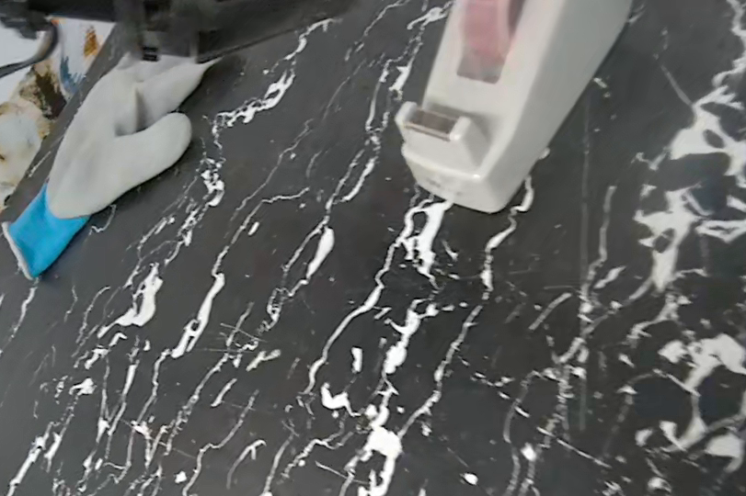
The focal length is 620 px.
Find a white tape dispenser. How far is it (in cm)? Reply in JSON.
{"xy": [541, 10], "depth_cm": 25.0}
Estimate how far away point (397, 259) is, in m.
0.297
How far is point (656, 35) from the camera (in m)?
0.270
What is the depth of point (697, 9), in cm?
26.4
